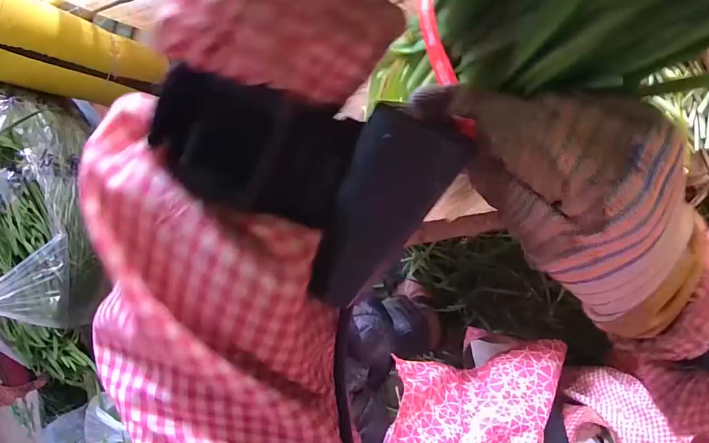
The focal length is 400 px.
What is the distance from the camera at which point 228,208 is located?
114 millimetres

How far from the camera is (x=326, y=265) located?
5.18 inches

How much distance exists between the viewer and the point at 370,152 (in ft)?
0.392

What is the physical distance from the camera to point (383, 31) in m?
0.107

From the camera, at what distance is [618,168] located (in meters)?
0.095

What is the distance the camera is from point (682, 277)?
11.4cm
